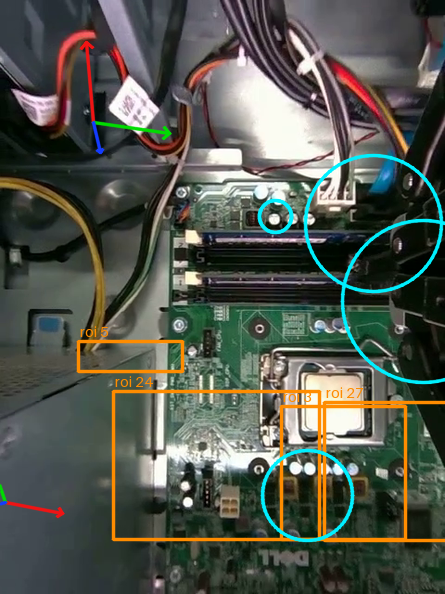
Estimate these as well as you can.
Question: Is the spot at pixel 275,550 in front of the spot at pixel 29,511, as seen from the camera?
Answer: No.

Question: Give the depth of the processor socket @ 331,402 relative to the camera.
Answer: 0.190 m.

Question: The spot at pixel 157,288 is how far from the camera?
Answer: 0.209 m.

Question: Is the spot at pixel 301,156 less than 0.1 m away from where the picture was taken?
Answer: No.

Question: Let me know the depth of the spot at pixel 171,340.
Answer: 0.200 m.

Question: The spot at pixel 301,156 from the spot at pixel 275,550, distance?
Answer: 0.219 m.

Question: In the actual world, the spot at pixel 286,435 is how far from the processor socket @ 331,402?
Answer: 0.029 m.

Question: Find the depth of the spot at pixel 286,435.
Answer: 0.192 m.

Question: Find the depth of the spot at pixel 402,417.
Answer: 0.195 m.

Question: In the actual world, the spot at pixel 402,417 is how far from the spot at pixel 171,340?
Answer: 0.131 m.

